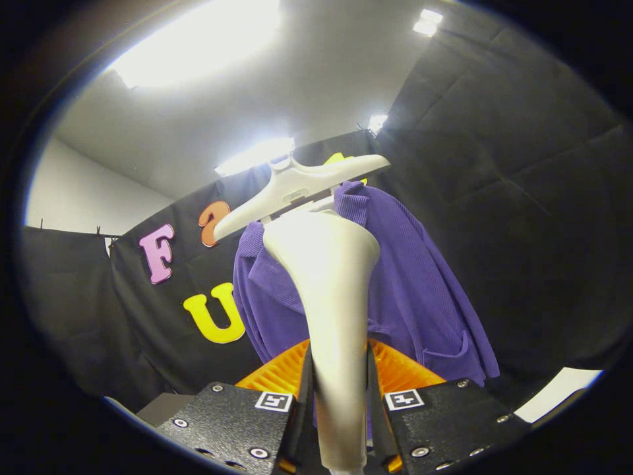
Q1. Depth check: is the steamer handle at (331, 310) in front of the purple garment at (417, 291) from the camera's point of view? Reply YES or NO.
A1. YES

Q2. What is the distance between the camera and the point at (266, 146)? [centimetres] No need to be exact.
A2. about 280 centimetres

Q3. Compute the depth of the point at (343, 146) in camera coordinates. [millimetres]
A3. about 1136 millimetres

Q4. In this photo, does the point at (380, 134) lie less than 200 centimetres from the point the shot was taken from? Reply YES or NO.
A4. YES

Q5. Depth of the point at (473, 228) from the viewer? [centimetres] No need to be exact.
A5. about 69 centimetres

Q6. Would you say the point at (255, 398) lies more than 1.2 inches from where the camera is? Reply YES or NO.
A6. YES

